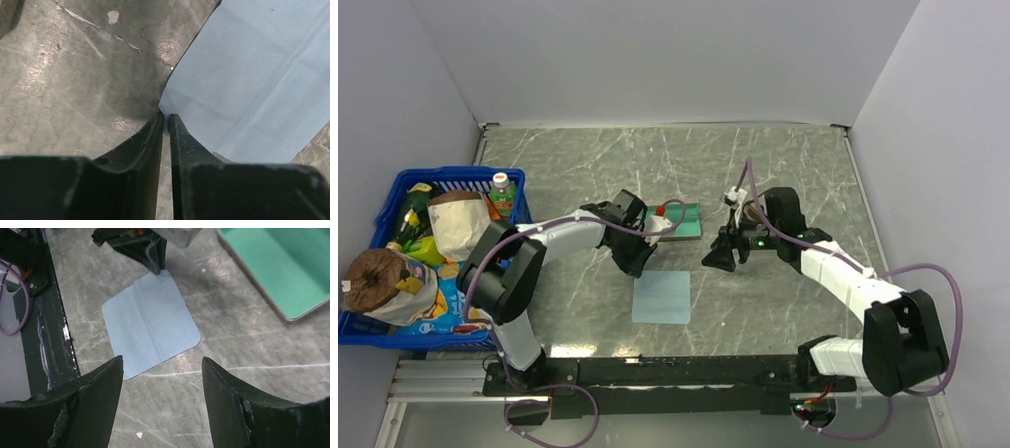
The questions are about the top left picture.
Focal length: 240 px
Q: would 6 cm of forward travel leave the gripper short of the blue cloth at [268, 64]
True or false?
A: false
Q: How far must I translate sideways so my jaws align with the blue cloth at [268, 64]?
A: 65 mm to the right or so.
